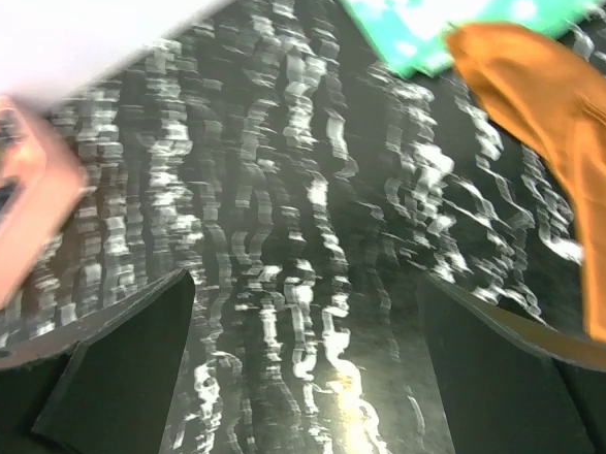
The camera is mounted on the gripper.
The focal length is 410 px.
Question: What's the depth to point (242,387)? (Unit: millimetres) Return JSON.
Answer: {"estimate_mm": 432}

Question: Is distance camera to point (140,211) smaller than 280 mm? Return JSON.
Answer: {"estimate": false}

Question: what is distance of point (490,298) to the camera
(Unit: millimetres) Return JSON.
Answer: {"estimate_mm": 341}

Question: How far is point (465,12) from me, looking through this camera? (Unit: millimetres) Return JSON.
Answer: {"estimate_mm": 380}

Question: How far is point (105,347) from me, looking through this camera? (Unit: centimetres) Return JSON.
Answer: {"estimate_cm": 9}

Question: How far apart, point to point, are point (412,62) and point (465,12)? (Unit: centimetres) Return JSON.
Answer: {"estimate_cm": 6}

